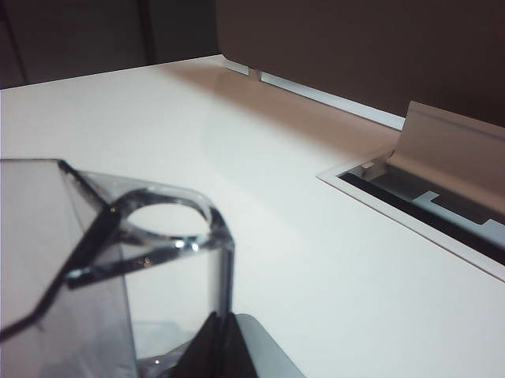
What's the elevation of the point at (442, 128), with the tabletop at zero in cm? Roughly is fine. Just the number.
4
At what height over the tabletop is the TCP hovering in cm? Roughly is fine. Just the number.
9
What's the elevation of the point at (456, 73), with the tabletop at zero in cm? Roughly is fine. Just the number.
8
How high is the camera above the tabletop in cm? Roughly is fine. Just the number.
17
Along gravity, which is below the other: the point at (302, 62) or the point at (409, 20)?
point at (302, 62)
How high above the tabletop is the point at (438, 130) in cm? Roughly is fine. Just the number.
4
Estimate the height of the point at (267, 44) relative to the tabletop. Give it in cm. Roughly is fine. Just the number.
7
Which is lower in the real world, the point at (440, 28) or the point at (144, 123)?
point at (144, 123)
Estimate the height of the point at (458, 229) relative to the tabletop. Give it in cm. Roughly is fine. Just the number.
0
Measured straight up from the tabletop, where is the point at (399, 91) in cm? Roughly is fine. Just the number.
5
